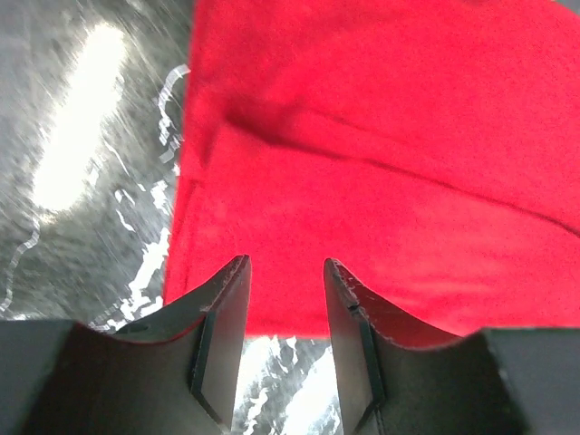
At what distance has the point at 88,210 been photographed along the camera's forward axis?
0.182 metres

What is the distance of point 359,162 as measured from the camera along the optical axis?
8.02 inches

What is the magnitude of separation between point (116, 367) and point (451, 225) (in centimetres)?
24.5

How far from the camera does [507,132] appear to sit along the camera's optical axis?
220 millimetres

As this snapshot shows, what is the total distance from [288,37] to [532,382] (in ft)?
0.555

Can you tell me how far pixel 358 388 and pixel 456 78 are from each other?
182 millimetres

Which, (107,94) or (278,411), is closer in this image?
(107,94)

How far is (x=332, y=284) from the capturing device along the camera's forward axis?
0.125 metres

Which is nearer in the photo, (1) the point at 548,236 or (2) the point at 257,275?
(2) the point at 257,275

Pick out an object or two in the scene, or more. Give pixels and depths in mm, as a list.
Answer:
- red t-shirt [381, 181]: 214 mm

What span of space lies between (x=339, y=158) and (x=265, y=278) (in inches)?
3.52

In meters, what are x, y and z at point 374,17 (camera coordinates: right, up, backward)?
(0.040, 0.098, -0.170)

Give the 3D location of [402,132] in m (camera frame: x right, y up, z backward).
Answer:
(0.064, 0.050, -0.201)

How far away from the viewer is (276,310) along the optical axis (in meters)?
0.242

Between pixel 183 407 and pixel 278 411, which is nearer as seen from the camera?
pixel 183 407

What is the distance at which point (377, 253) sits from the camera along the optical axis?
242mm

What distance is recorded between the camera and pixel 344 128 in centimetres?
19.2

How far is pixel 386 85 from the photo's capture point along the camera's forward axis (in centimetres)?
18.6
